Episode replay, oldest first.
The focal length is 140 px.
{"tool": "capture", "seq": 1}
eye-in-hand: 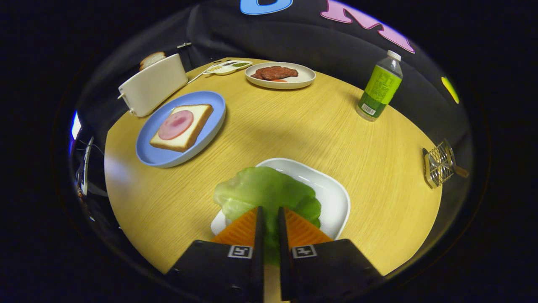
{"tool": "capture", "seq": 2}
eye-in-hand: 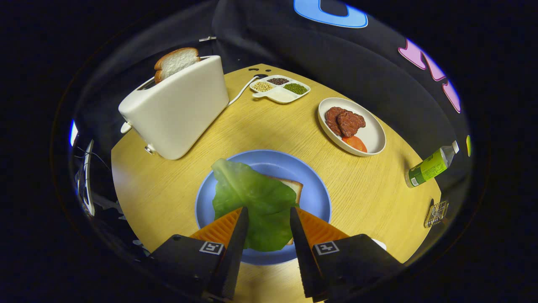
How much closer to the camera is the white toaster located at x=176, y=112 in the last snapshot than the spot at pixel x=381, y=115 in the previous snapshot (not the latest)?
99 millimeters
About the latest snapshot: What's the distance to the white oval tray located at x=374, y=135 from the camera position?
305 millimeters
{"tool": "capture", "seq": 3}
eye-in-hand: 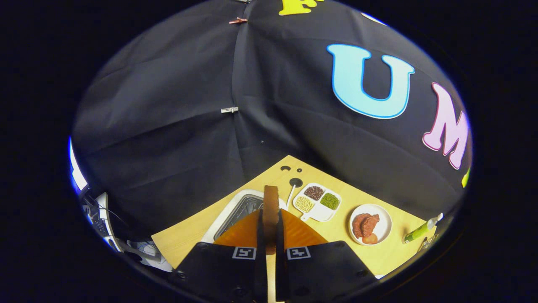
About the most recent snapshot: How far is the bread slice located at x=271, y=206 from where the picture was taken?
126 millimeters
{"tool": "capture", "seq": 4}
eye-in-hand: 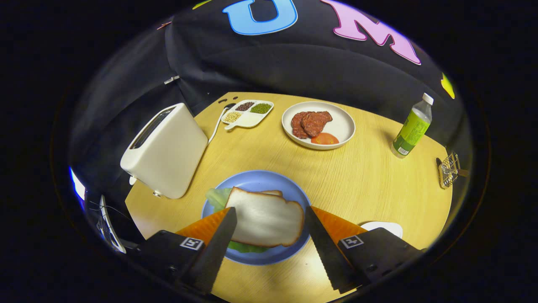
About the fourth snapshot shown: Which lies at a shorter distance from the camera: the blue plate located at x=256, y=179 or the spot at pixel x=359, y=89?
the blue plate located at x=256, y=179
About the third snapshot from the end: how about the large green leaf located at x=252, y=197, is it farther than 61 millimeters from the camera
yes
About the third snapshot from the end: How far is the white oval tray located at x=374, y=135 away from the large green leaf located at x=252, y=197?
368 millimeters
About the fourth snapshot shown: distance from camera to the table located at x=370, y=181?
243 millimeters
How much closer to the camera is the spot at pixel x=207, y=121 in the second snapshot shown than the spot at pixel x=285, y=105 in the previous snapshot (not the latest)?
366 millimeters
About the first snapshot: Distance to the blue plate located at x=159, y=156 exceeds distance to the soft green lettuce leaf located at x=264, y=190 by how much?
42 millimeters
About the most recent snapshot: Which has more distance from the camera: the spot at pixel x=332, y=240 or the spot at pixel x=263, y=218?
the spot at pixel x=263, y=218
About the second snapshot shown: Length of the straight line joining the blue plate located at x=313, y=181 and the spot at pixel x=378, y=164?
198 millimeters
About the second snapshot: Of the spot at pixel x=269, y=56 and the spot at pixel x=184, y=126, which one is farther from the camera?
the spot at pixel x=269, y=56
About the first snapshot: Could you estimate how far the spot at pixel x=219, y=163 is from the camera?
193 millimeters
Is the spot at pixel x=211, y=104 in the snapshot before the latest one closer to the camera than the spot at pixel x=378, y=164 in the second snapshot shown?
no
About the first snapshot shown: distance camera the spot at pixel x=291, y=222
109 millimeters
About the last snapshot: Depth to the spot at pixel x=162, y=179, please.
213 millimeters
